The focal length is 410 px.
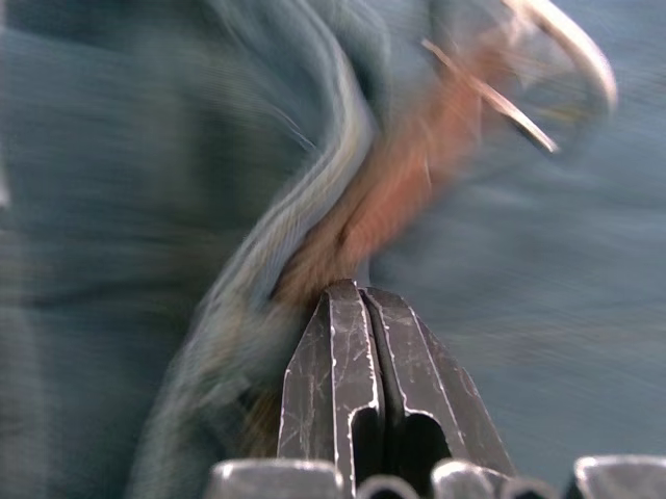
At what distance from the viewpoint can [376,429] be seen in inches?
2.37

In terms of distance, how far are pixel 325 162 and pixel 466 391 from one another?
5.6 cm

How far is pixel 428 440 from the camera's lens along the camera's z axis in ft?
0.196

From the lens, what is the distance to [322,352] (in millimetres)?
67

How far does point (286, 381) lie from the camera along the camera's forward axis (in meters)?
0.064

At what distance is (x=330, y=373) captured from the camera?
0.208ft

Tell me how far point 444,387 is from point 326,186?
4.9cm

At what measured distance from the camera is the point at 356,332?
0.232ft

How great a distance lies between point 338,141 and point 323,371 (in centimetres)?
5.3

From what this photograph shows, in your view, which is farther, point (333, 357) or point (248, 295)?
point (248, 295)

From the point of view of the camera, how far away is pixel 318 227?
0.301 feet

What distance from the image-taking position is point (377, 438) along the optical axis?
0.200ft

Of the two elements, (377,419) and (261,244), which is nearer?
(377,419)

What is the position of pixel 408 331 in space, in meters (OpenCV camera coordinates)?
(0.013, 0.015, 0.072)

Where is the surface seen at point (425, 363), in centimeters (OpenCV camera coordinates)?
(1.5, 1.9, 6.6)

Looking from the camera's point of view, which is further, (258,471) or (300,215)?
(300,215)

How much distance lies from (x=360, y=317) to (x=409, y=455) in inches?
0.93

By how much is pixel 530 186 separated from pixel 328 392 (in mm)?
96

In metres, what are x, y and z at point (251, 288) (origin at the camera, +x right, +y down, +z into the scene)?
(-0.017, 0.009, 0.087)

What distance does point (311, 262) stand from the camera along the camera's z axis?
0.091m
